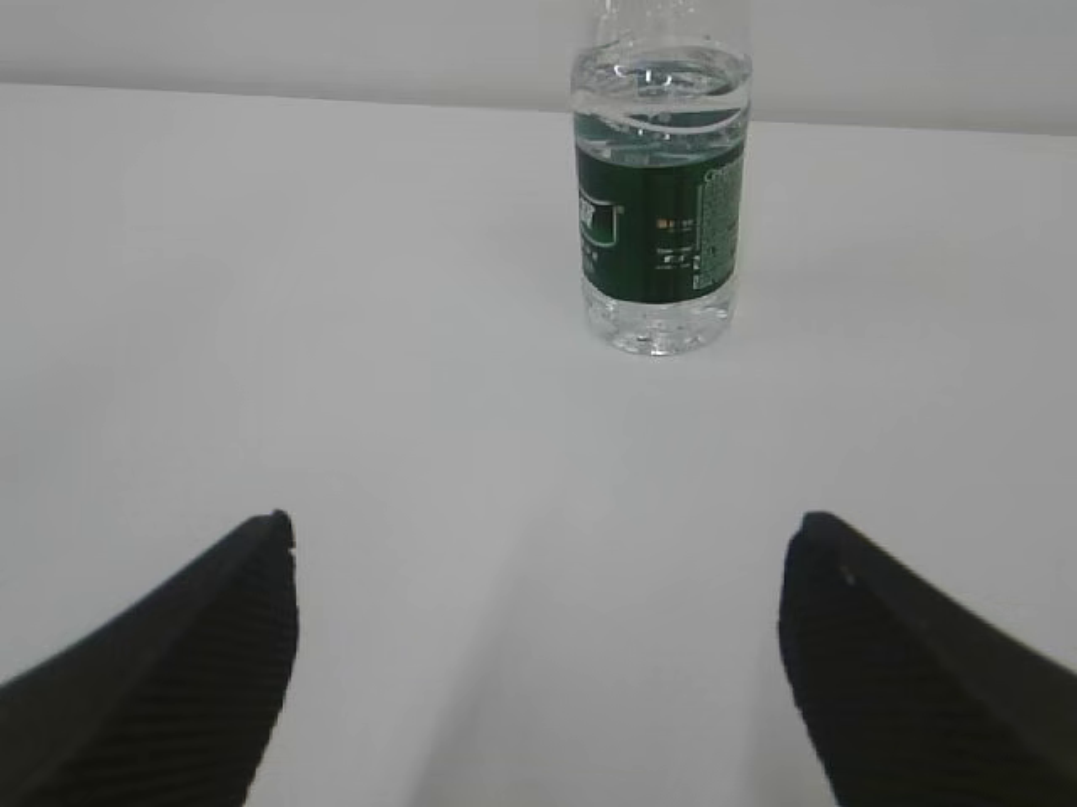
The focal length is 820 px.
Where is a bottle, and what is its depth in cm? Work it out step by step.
Location: (663, 74)
Opposite edges: (579, 177), (741, 177)
Span in pixels = 741 - 579 = 162 px
Real span ≈ 5.5 cm
Depth = focal length * real span / span in pixels = 820 * 5.5 / 162 = 27.8 cm
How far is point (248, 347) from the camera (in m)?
0.343
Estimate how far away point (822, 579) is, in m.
0.104
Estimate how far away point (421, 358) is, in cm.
32.9
